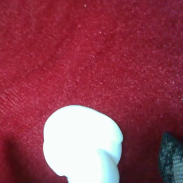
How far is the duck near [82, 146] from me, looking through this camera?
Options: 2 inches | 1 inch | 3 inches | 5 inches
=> 5 inches
